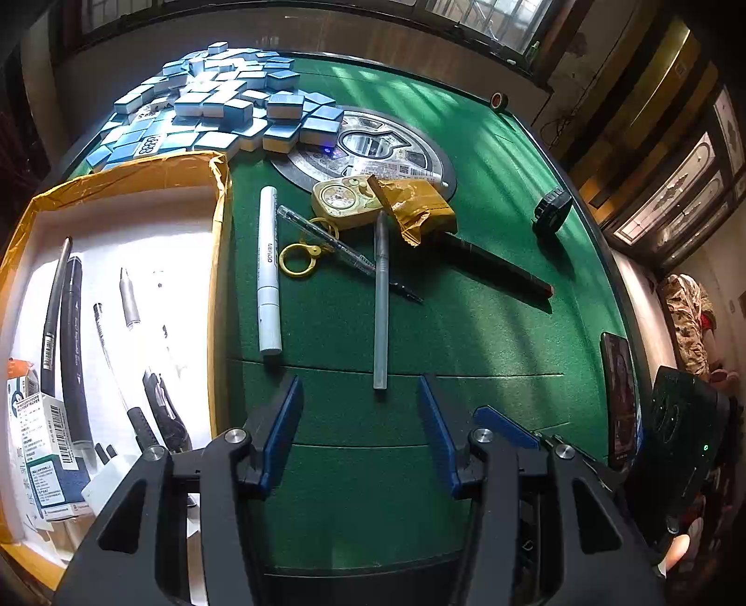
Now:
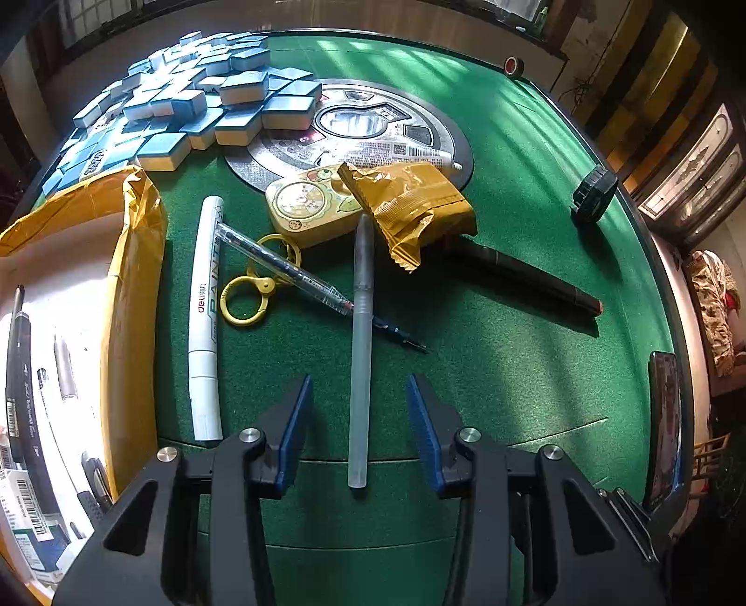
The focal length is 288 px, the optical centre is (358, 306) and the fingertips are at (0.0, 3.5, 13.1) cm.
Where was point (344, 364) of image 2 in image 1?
[368, 306]
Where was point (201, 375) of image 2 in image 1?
[269, 303]
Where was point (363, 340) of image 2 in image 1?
[383, 290]
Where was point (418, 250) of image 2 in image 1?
[419, 234]
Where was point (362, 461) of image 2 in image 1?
[384, 371]
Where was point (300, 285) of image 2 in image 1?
[339, 252]
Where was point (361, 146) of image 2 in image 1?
[376, 164]
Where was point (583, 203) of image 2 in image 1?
[542, 216]
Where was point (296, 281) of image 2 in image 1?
[336, 249]
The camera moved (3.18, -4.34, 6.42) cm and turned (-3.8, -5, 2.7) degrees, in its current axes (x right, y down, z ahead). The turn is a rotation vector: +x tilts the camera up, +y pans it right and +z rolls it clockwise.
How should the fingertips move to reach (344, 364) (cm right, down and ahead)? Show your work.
Same point in image 1: (368, 306)
Lens distortion: small
Corrected for the turn = (368, 306) rotated by (3.8, 5, -2.7) degrees = (393, 286)
Disparity in y = 286 − 364 = -78 px
Pixels from centre = 286 − 306 = -20 px
Depth = (focal length × move down − pixels from centre × move ahead) / disparity = (288 × (-4.34) − (-20) × 6.42) / (-78) = (-1249.92 − (-128.4)) / (-78) = -1121.52 / (-78) = 14.4 cm
Right of the camera = (x − centre x) × depth / focal length = (344 − 358) × 14.4 / 288 = -0.7 cm
Down from the camera = (y − centre y) × depth / focal length = (364 − 306) × 14.4 / 288 = 2.9 cm
From the fingertips = (right, down, depth) − fingertips = (-0.7, 2.9, 14.4) − (0.0, 3.5, 13.1) = (-0.7, -0.6, 1.3) cm
Between the fingers? maybe
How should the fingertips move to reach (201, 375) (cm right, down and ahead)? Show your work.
Same point in image 1: (269, 303)
Lens distortion: too large to triangulate
Depth by eye ≈ 11.7 cm
Right of the camera ≈ -7.3 cm
Down from the camera ≈ 3.2 cm
From the fingertips = (right, down, depth) − fingertips = (-7.3, 3.2, 11.7) − (0.0, 3.5, 13.1) = (-7.3, -0.3, -1.4) cm
Between the fingers? no
